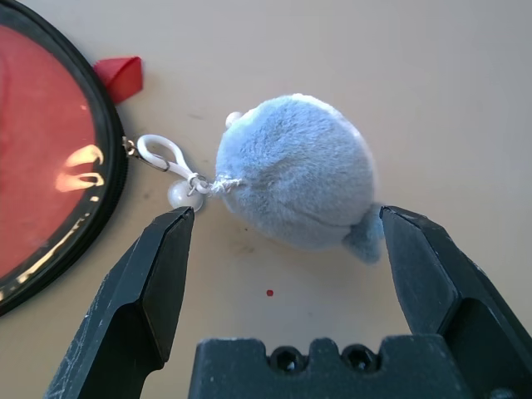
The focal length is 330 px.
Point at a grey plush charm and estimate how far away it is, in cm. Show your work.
Position in the image: (296, 169)
Edge pixels: (217, 153), (373, 186)
Size in pixels = sqrt((373 - 217)^2 + (186 - 153)^2) = 159 px
Real size ≈ 6.8 cm
Depth = focal length * real size / size in pixels = 330 * 6.8 / 159 = 14.1 cm
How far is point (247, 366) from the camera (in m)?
0.059
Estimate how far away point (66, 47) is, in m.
0.186
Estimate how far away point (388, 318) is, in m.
0.213
